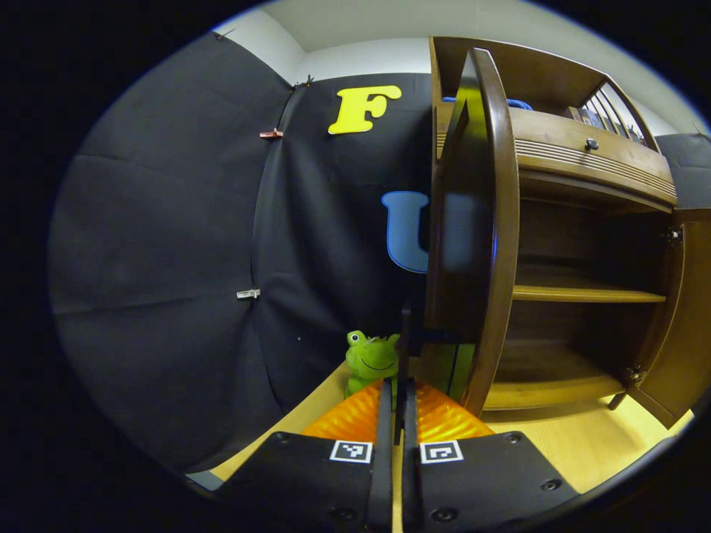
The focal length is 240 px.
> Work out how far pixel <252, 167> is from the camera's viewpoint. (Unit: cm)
78.4
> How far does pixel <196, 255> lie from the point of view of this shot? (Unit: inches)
24.9
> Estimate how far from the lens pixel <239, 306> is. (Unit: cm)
81.7
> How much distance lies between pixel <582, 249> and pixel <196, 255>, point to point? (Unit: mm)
1221
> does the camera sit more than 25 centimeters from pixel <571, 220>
Yes
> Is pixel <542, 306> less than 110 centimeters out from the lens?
Yes
